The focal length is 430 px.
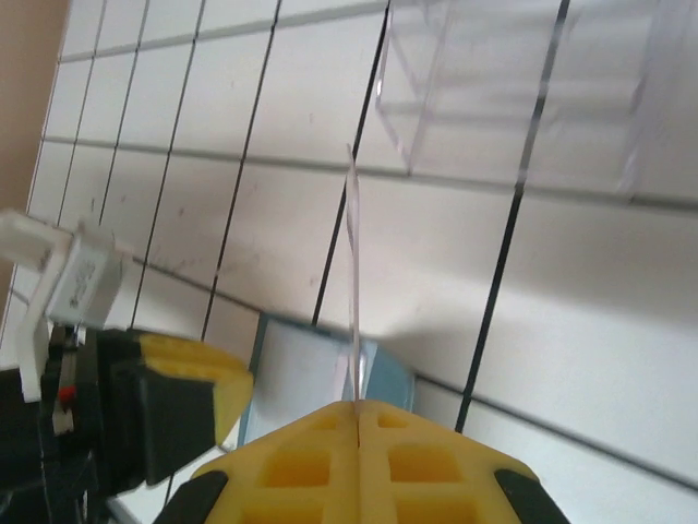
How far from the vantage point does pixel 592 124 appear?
184mm

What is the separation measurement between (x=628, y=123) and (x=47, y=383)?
27.2 cm

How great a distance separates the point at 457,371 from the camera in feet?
0.680

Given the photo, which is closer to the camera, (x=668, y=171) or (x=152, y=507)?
(x=668, y=171)

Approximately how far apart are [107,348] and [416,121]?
205 mm

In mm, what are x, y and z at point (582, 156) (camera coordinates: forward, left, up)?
(184, -101, 47)

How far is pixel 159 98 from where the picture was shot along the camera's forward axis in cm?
39.3

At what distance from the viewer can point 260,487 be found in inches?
2.38

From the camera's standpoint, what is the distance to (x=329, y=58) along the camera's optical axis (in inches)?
10.88

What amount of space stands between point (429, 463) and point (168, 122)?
15.25 inches

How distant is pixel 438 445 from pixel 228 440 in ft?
0.849

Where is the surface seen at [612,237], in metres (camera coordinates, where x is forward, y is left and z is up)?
(0.176, -0.108, 0.012)

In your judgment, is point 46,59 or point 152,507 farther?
point 46,59

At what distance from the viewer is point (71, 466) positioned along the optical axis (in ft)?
0.577

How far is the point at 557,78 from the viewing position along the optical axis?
0.637 feet

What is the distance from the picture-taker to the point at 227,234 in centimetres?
31.8

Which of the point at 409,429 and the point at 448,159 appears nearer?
the point at 409,429
